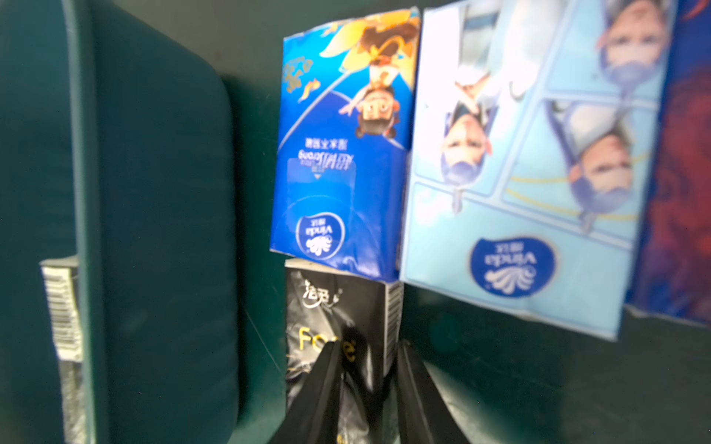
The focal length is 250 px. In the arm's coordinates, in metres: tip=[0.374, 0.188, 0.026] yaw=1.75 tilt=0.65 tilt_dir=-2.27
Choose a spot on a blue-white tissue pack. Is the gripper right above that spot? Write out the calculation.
Blue-white tissue pack: pixel (541, 77)
Going straight down, the gripper lands at: (360, 361)
Gap right in the picture ≈ 0.054 m
Gap up in the picture ≈ 0.082 m
Picture right, in the arm's axes = (cos(yaw), sin(yaw)) = (cos(1.75), sin(1.75)) = (-0.178, 0.984)
Picture up, in the arm's axes = (-sin(yaw), cos(yaw)) = (-0.984, -0.178)
Move = gap right * picture right + gap up * picture up = 0.054 * (-0.178, 0.984) + 0.082 * (-0.984, -0.178) = (-0.090, 0.039) m
Target = tip + move = (0.374, 0.188) + (-0.090, 0.039) = (0.284, 0.227) m
Length of the move = sqrt((-0.090)^2 + 0.039^2) = 0.098 m
Lined up (within 0.02 m)? 0.098 >= 0.02, so no
